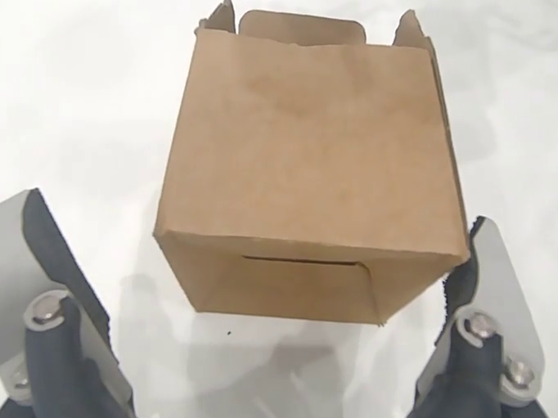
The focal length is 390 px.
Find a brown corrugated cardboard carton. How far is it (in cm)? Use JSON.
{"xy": [311, 195], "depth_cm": 9.8}
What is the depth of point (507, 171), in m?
0.21
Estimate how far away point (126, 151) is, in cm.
20.6
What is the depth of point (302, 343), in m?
0.16
